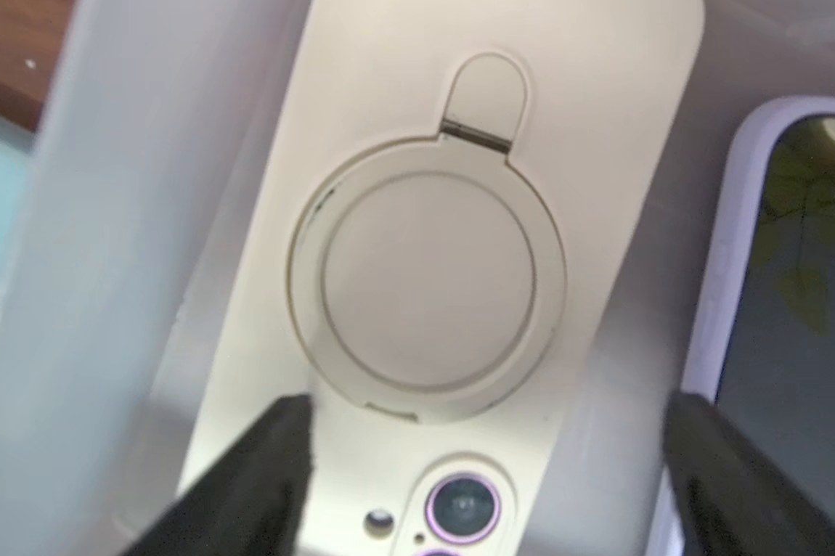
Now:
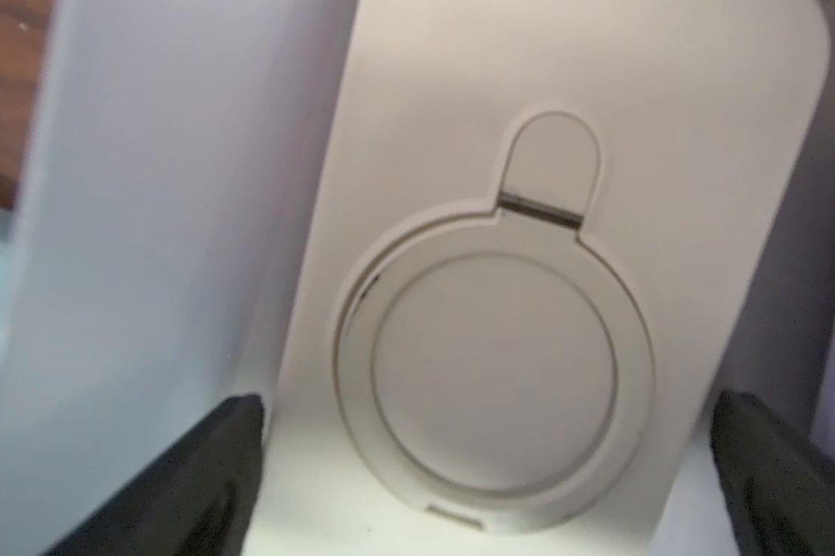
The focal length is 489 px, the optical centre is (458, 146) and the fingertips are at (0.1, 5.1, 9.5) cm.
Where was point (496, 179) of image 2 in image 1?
[440, 108]
